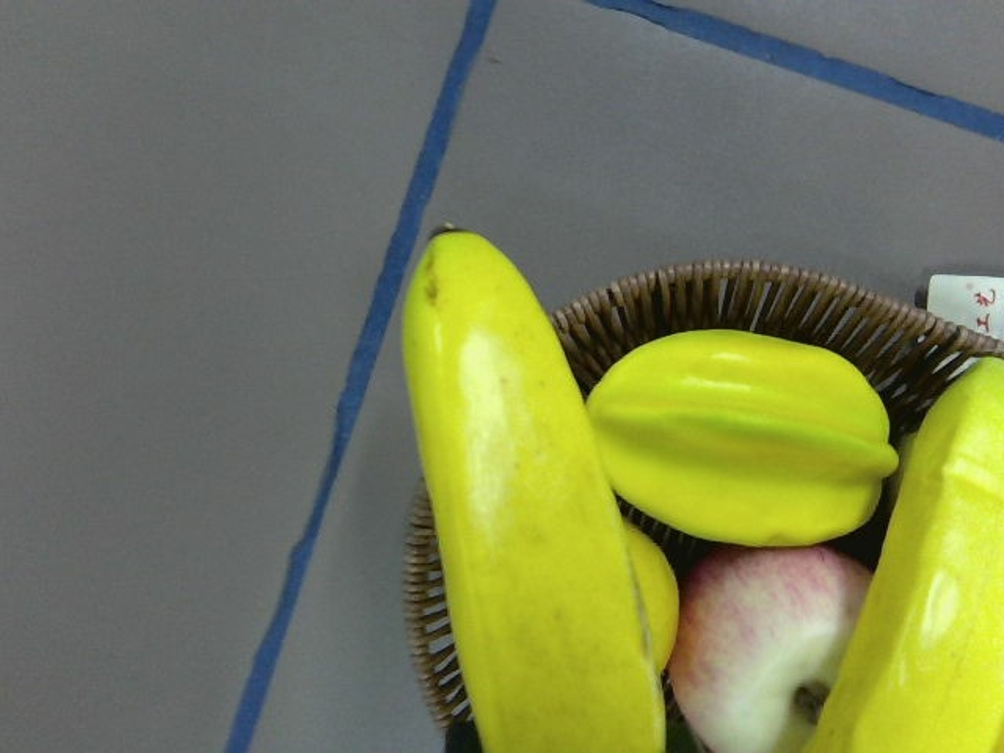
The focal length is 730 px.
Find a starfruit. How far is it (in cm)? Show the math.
Location: (744, 438)
Endpoints: (724, 539), (758, 335)
Apparent size = √((758 − 724)² + (539 − 335)²) = 207 px
Real size ≈ 6.9 cm
Distance from the camera = focal length × real size ÷ apparent size = 730 × 6.9 ÷ 207 = 24.3 cm
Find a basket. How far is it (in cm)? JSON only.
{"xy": [907, 352], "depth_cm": 25.7}
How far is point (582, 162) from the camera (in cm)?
29.3
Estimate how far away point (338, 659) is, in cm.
31.0
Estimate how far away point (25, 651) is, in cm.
31.7
